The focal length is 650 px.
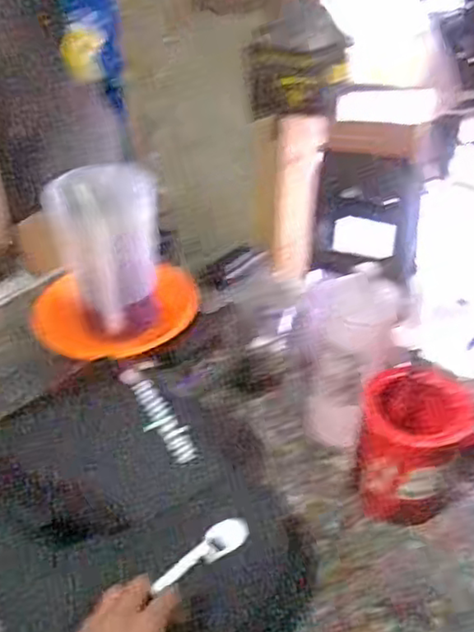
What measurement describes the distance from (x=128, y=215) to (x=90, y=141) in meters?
1.50

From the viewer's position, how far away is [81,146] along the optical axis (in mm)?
2260

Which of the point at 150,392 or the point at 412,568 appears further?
the point at 150,392

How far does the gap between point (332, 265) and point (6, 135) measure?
3.911 ft

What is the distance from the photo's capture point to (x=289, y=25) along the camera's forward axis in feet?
3.04

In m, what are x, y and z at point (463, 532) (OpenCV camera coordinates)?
(0.247, 0.236, 0.704)

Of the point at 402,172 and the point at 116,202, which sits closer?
the point at 116,202

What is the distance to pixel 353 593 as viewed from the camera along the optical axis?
65.5 cm

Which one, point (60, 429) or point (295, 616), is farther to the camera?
point (60, 429)

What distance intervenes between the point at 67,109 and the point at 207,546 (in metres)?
1.89

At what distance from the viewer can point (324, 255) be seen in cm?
232.0

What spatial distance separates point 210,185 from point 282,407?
0.65 m

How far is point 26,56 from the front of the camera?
2.08 m

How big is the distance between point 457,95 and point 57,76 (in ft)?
4.81

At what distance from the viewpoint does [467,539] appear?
2.302 feet

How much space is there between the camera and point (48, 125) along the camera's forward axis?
221.0 centimetres

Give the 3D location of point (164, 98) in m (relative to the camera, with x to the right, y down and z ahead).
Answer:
(-0.140, -0.416, 1.260)

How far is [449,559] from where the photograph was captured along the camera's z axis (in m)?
0.68

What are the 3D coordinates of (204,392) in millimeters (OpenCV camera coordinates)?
(-44, 103, 877)

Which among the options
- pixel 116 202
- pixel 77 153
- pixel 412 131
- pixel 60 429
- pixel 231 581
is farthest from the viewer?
pixel 77 153

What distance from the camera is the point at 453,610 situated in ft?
2.11

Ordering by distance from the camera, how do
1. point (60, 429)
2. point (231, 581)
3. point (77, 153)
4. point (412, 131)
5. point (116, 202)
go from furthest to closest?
point (77, 153) → point (412, 131) → point (116, 202) → point (60, 429) → point (231, 581)

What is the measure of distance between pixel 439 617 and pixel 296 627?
0.14 meters
